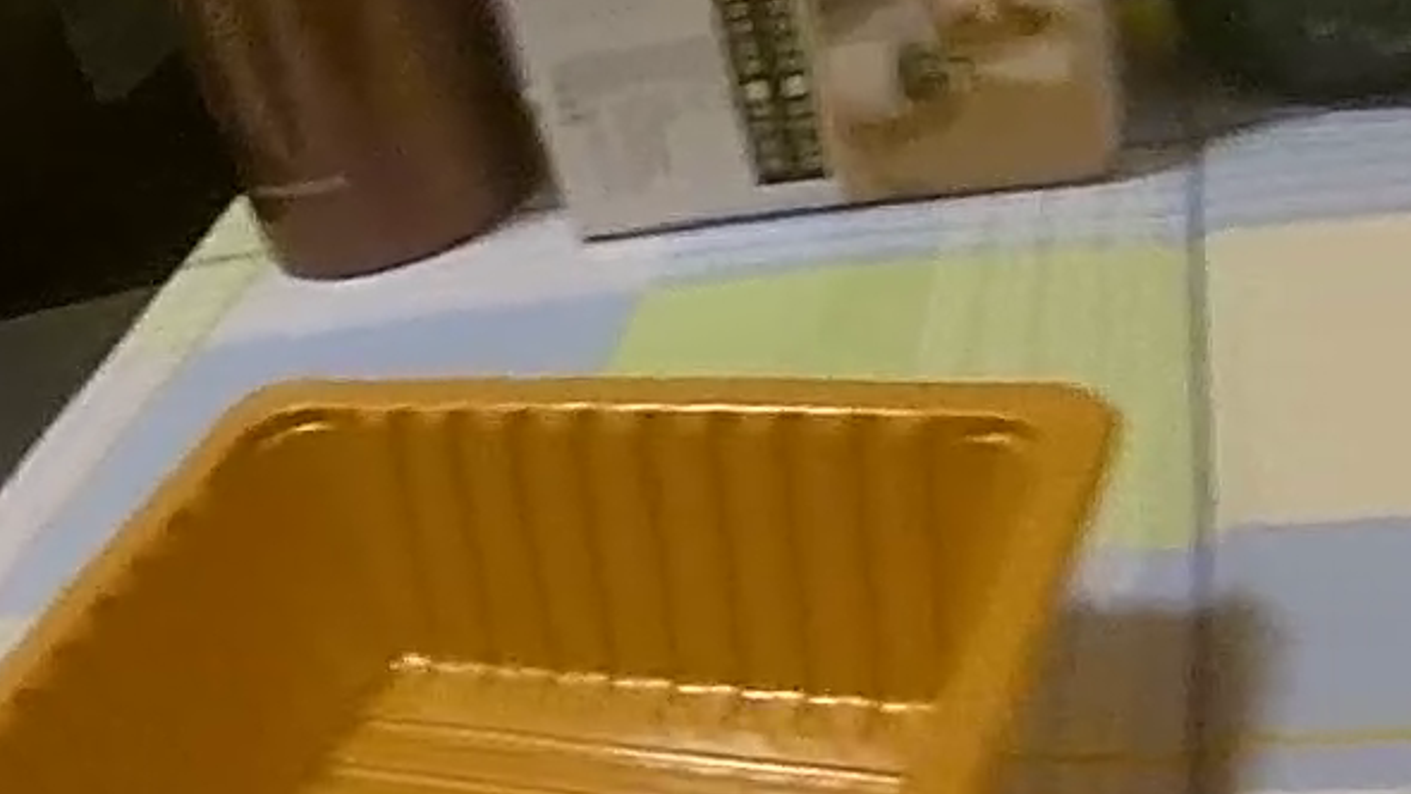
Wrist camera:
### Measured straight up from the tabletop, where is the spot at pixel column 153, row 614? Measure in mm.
It's 56 millimetres up.

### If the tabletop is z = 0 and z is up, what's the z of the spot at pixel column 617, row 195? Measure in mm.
It's 18 millimetres up.

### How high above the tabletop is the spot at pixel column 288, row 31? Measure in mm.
It's 98 millimetres up.

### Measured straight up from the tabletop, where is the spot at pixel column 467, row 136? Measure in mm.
Its height is 37 millimetres.

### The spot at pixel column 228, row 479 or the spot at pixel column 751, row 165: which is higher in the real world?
It's the spot at pixel column 228, row 479.

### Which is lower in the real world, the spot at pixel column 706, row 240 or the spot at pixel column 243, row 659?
It's the spot at pixel column 706, row 240.

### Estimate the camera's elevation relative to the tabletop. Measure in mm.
The camera is at 250 millimetres.

